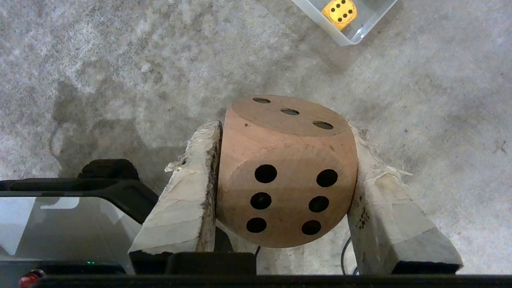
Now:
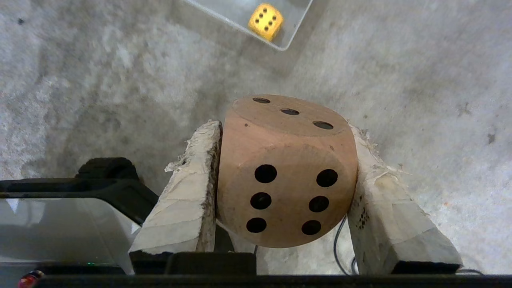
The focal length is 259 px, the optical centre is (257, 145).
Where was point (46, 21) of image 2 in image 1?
out of view
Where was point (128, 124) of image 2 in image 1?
[170, 81]
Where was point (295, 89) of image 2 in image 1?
[345, 87]
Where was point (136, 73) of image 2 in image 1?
[192, 32]
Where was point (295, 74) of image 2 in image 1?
[350, 73]
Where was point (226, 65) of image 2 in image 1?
[285, 46]
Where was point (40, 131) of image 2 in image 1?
[77, 66]
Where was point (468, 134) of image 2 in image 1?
[498, 171]
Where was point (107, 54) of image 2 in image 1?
[169, 5]
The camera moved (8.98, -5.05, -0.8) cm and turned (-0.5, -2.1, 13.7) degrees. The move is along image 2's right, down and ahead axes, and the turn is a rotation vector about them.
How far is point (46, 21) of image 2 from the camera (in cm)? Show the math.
In image 1: out of view, so can't triangulate
Estimated depth: about 53.0 cm
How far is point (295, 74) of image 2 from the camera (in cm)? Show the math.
In image 1: (350, 73)
Lens distortion: small
Corrected for the turn = (350, 73) rotated by (0.5, 2.1, -13.7) degrees = (341, 48)
Disparity in x = 341 - 295 = 46 px
Pixels from centre = 341 - 257 = 84 px
Depth = (focal length * move right - pixels from centre * move ahead) / disparity = (259 * 8.98 - 84 * (-0.8)) / 46 = (2325.82 - (-67.2)) / 46 = 2393.02 / 46 = 52.0 cm
